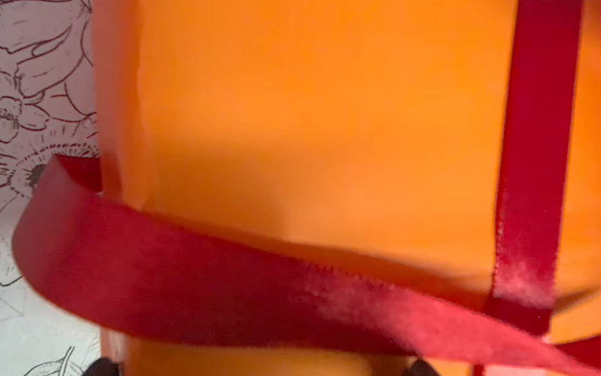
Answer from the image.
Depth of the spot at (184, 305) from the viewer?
0.078 m

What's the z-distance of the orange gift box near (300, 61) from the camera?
0.078 m

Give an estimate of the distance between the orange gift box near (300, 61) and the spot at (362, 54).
0.013 m

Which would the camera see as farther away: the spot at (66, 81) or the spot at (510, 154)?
the spot at (66, 81)

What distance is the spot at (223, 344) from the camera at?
0.081 m

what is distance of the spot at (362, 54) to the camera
0.082 m

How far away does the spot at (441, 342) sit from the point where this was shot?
0.096 m

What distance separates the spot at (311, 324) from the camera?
0.085 m

